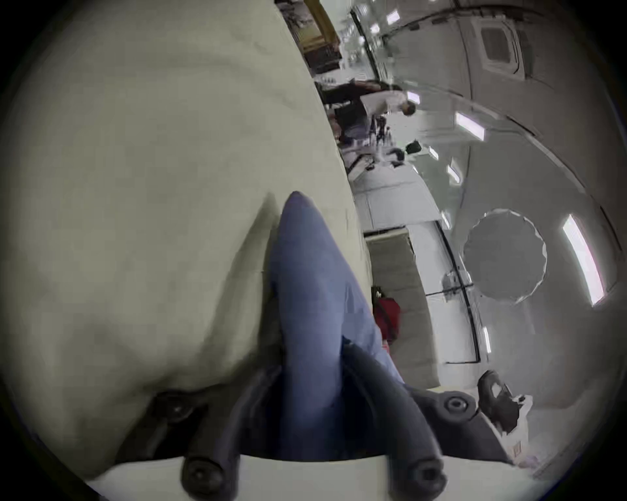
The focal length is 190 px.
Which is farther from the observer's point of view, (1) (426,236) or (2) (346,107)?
(1) (426,236)

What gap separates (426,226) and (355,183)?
5.53 m

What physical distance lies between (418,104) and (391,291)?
7.18m

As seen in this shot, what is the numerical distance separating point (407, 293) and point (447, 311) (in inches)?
252.37

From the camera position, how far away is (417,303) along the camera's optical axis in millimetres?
1004

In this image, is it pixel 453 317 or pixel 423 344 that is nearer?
pixel 423 344

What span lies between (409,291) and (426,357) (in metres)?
0.43

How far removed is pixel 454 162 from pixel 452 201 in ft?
6.48

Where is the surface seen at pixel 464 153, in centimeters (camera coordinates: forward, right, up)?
(485.1, 574.7, 373.7)

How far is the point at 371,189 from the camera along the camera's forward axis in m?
3.44

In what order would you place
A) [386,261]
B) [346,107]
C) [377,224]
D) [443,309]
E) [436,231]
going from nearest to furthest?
[386,261], [346,107], [377,224], [443,309], [436,231]

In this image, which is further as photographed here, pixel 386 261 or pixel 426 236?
pixel 426 236

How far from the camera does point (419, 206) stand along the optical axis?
2.83m

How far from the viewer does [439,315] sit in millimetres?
5488

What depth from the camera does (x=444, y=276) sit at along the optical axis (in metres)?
5.95

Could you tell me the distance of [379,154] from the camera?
2.12 metres

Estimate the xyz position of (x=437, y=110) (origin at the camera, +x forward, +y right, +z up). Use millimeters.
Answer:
(3800, 3826, 4368)

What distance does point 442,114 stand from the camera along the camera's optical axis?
3.82 m

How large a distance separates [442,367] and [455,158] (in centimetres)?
806.1

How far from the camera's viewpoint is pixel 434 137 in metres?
4.45

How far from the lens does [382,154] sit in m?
2.16

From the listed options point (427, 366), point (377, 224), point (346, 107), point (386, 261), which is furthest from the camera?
point (377, 224)

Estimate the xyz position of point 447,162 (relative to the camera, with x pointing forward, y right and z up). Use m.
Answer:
(6.136, 5.819, 3.856)
